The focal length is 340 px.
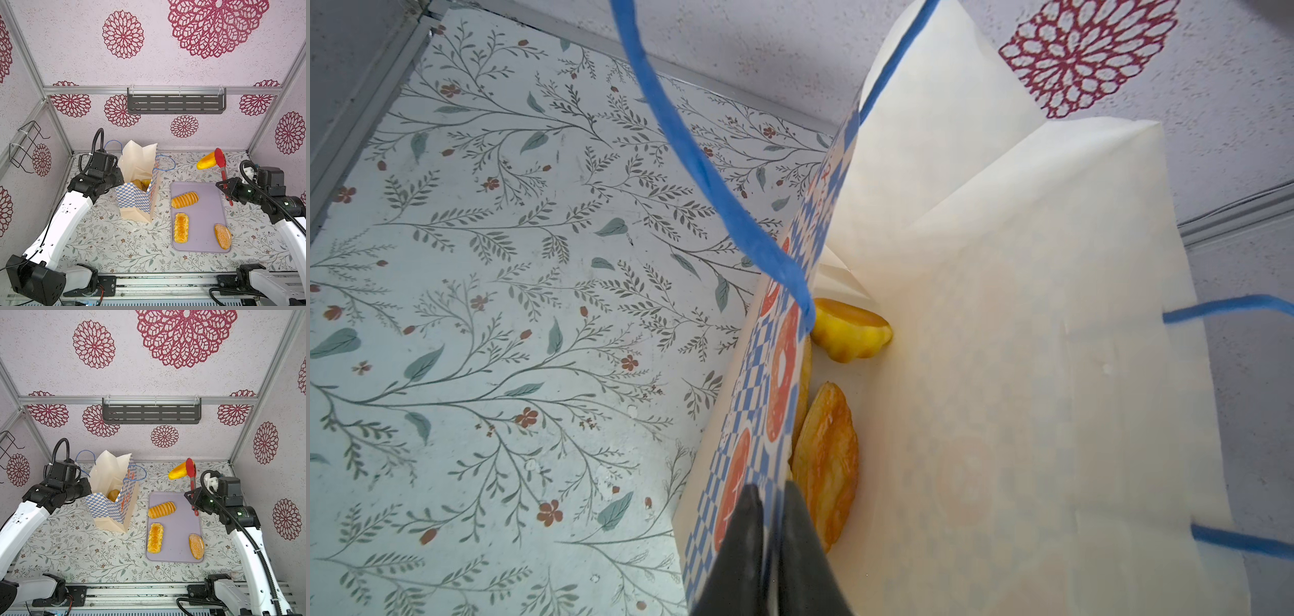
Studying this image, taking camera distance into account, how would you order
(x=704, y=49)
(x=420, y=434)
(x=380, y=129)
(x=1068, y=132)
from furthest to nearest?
(x=704, y=49)
(x=380, y=129)
(x=420, y=434)
(x=1068, y=132)

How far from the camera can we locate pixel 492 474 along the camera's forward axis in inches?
10.99

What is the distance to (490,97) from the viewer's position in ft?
1.189

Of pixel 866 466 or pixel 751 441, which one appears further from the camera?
pixel 866 466

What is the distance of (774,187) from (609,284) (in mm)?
222

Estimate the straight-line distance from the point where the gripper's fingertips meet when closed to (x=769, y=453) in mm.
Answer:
14

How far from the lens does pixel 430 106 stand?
1.125 ft

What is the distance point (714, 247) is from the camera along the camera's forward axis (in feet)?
1.271

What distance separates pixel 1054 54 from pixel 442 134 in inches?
26.14

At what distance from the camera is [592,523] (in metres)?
0.289

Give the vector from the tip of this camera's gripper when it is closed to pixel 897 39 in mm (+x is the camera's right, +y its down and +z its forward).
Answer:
(51, -151, 44)

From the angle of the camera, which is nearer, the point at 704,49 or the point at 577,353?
the point at 577,353

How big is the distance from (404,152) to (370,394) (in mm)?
210

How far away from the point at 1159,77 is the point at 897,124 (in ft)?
1.561

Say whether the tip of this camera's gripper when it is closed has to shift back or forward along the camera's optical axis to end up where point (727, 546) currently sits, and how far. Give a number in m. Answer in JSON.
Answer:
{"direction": "back", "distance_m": 0.028}

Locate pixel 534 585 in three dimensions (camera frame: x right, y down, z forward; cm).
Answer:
(-18.5, 20.5, 26.8)

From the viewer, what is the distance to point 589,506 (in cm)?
29.2

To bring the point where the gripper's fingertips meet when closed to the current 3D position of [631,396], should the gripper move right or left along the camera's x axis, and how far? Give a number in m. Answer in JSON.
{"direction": "left", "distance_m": 0.131}

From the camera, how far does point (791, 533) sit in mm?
73

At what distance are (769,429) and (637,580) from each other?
28.5 centimetres

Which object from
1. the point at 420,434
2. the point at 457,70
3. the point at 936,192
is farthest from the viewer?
the point at 457,70

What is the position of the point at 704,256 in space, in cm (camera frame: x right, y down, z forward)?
(-7.7, -5.0, 38.1)

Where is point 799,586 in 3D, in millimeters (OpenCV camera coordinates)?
(5, 47, 62)

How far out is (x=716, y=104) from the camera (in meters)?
0.443

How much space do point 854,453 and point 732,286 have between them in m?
0.201

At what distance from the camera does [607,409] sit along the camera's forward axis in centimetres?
31.5

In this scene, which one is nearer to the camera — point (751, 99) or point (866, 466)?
point (866, 466)
